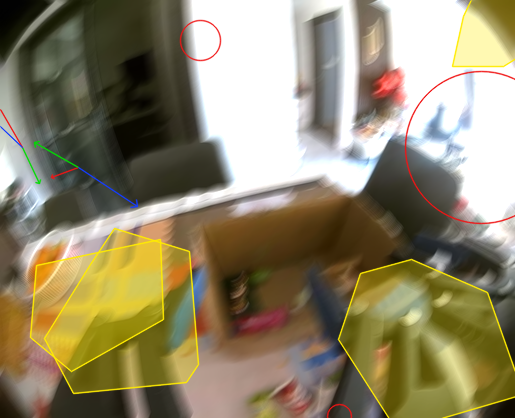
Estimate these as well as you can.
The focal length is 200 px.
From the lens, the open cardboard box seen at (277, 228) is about 0.275 m away.
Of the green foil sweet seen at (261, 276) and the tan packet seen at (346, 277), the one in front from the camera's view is the tan packet.
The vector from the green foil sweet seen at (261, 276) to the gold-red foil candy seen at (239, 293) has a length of 0.051 m.
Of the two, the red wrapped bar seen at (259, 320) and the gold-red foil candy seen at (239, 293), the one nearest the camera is the red wrapped bar.
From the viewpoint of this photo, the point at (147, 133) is 2.637 m away.
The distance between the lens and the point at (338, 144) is 2.511 m.
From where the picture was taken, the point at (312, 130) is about 3.258 m away.
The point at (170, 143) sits 1.396 m from the camera.
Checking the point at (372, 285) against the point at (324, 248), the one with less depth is the point at (372, 285).
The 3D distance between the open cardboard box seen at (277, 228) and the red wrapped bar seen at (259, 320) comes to 0.135 m.
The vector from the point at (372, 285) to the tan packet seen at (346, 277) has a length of 0.048 m.
